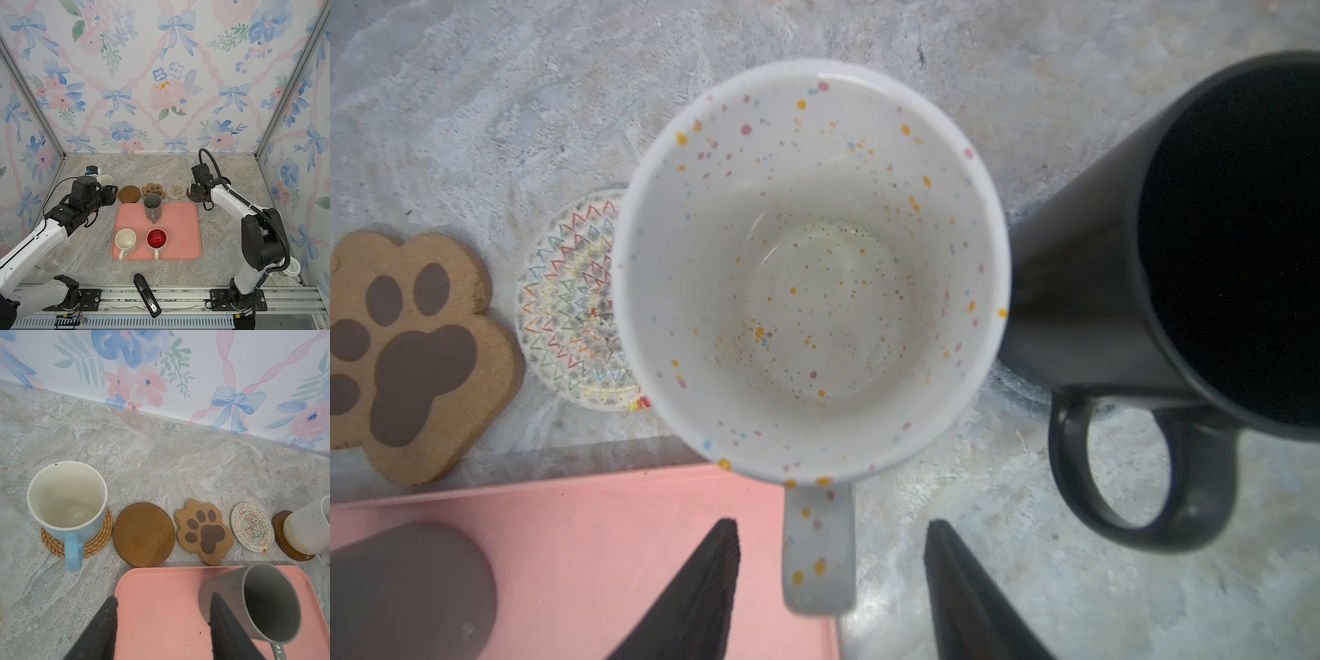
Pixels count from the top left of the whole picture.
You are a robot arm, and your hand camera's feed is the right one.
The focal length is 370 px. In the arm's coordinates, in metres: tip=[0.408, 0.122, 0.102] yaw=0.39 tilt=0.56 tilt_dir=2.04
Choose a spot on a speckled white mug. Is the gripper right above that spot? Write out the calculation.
Speckled white mug: at (812, 272)
Spot straight below the gripper: (826, 541)
Gap right in the picture ≈ -0.010 m
Gap up in the picture ≈ 0.082 m
Picture right, in the arm's axes = (cos(yaw), sin(yaw)) = (cos(0.39), sin(0.39)) = (0.925, 0.380)
Picture up, in the arm's axes = (-sin(yaw), cos(yaw)) = (-0.380, 0.925)
Move = gap right × picture right + gap up × picture up = -0.010 × (0.925, 0.380) + 0.082 × (-0.380, 0.925) = (-0.040, 0.072) m
Goal = tip + move = (0.408, 0.122) + (-0.040, 0.072) = (0.368, 0.194) m
Distance to move = √((-0.040)² + 0.072²) = 0.082 m
Lined up (within 0.02 m)? 0.082 ≥ 0.02, so no
